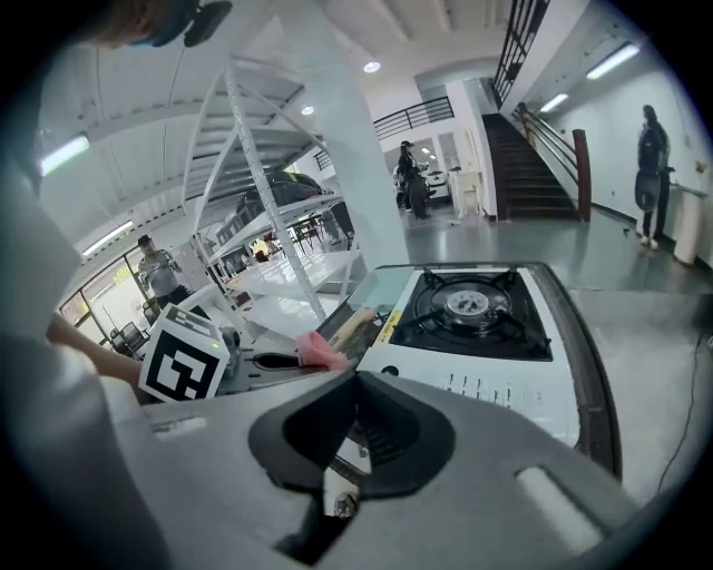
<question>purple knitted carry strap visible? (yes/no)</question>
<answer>No.</answer>
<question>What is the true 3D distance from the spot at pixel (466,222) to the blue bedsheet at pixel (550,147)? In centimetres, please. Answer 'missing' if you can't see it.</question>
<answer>missing</answer>
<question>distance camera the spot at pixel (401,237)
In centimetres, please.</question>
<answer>Looks like 109.6 cm.</answer>
